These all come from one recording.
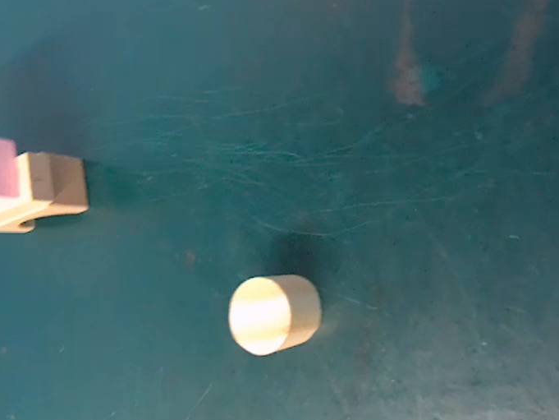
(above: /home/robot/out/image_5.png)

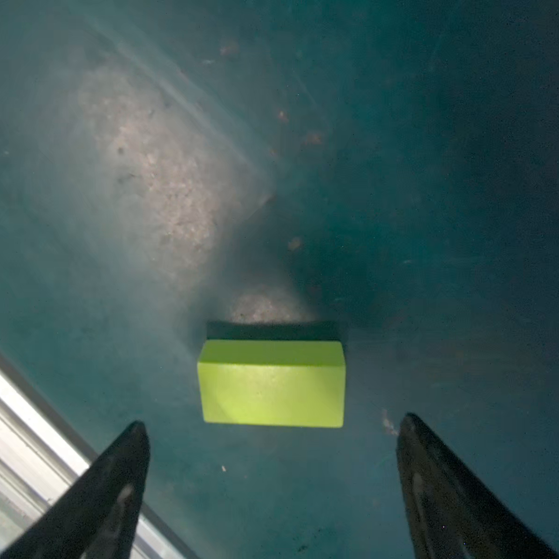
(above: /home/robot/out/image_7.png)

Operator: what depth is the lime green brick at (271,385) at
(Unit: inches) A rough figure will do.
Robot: Maybe 4 inches.
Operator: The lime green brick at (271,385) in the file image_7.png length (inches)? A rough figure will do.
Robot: I'd put the lime green brick at (271,385) in the file image_7.png at 2 inches.
